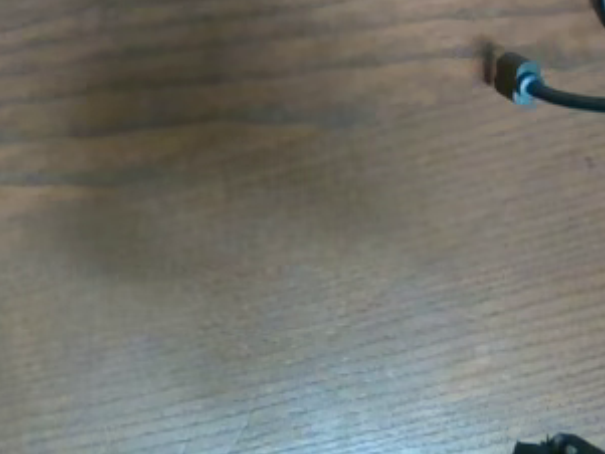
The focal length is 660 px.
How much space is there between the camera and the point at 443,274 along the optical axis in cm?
24.6

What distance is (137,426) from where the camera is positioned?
0.23 metres

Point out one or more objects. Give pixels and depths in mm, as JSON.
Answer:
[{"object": "table", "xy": [206, 181], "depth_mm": 243}]

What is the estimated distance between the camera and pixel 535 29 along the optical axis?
10.17 inches

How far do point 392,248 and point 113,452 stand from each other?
0.415ft

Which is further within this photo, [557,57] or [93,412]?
[557,57]

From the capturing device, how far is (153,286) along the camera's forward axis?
23.7 cm

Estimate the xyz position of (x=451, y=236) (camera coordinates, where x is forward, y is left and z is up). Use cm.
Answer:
(24.7, -5.4, -0.4)

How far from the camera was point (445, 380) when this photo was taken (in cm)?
24.1

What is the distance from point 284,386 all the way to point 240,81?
11.5 cm

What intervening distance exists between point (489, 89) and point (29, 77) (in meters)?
0.17

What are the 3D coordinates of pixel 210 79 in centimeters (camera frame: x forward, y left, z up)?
(24.7, 3.6, 5.6)

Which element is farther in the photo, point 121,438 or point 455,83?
point 455,83

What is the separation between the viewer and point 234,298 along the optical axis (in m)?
0.24

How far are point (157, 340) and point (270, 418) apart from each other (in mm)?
50

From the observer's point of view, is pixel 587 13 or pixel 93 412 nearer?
pixel 93 412

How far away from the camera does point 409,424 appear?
0.24 meters

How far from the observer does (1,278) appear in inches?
9.18
